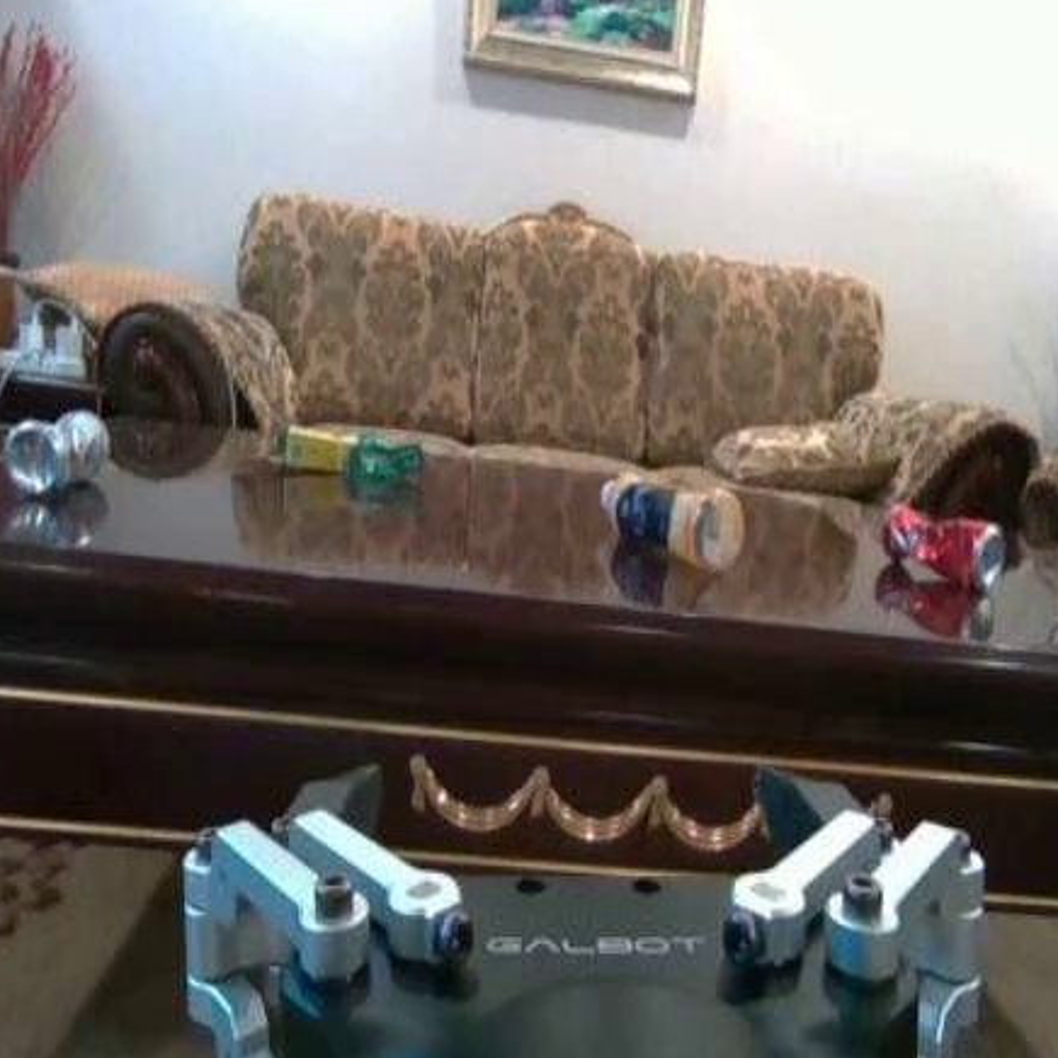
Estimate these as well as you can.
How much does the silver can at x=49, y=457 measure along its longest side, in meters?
0.105 meters

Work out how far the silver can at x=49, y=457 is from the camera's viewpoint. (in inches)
30.5 inches

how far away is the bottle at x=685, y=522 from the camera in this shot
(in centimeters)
83.0 centimeters

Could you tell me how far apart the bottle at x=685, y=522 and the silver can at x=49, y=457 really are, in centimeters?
64.5 centimeters

